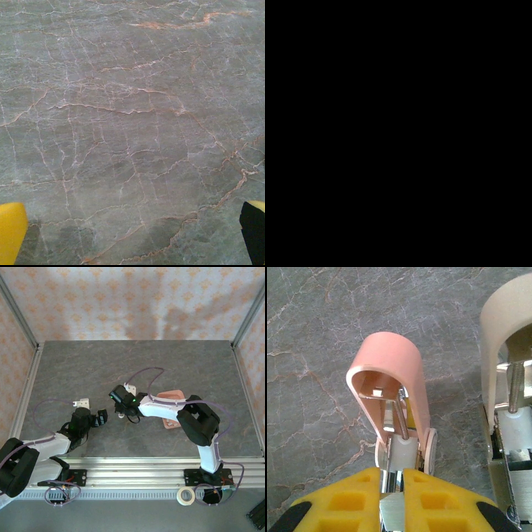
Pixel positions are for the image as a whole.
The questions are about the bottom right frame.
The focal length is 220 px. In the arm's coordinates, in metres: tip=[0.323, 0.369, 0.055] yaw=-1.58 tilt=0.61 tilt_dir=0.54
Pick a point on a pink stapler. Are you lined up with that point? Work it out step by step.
Pink stapler: pixel (387, 372)
Where the gripper would land if lowered vertically: (403, 470)
Gap right in the image ≈ 0.010 m, ignoring height (the point only appears left of the landing spot because of the viewpoint)
Gap up in the image ≈ 0.040 m
Image right, in the arm's axes = (cos(yaw), sin(yaw)) = (cos(-1.58), sin(-1.58)) = (-0.009, -1.000)
Image up, in the arm's axes = (-sin(yaw), cos(yaw)) = (1.000, -0.009)
Move = gap right · image right + gap up · image up = 0.010 · (-0.009, -1.000) + 0.040 · (1.000, -0.009) = (0.040, -0.010) m
Goal = tip + move = (0.323, 0.369) + (0.040, -0.010) = (0.363, 0.359) m
Length of the move = √(0.040² + (-0.010)²) = 0.041 m
Lined up (within 0.02 m)? 0.041 ≥ 0.02, so no
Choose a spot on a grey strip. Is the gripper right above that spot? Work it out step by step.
Grey strip: pixel (524, 485)
Where the gripper would land if lowered vertically: (403, 470)
Gap right in the image ≈ 0.053 m
Gap up in the image ≈ -0.004 m
Image right, in the arm's axes = (cos(yaw), sin(yaw)) = (cos(-1.58), sin(-1.58)) = (-0.009, -1.000)
Image up, in the arm's axes = (-sin(yaw), cos(yaw)) = (1.000, -0.009)
Move = gap right · image right + gap up · image up = 0.053 · (-0.009, -1.000) + (-0.004) · (1.000, -0.009) = (-0.004, -0.053) m
Goal = tip + move = (0.323, 0.369) + (-0.004, -0.053) = (0.319, 0.316) m
Length of the move = √((-0.004)² + (-0.053)²) = 0.053 m
Lined up (within 0.02 m)? 0.053 ≥ 0.02, so no
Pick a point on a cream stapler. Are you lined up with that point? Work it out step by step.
Cream stapler: pixel (523, 339)
Where the gripper would land if lowered vertically: (403, 470)
Gap right in the image ≈ 0.046 m
Gap up in the image ≈ 0.047 m
Image right, in the arm's axes = (cos(yaw), sin(yaw)) = (cos(-1.58), sin(-1.58)) = (-0.009, -1.000)
Image up, in the arm's axes = (-sin(yaw), cos(yaw)) = (1.000, -0.009)
Move = gap right · image right + gap up · image up = 0.046 · (-0.009, -1.000) + 0.047 · (1.000, -0.009) = (0.047, -0.046) m
Goal = tip + move = (0.323, 0.369) + (0.047, -0.046) = (0.370, 0.323) m
Length of the move = √(0.047² + (-0.046)²) = 0.066 m
Lined up (within 0.02 m)? 0.066 ≥ 0.02, so no
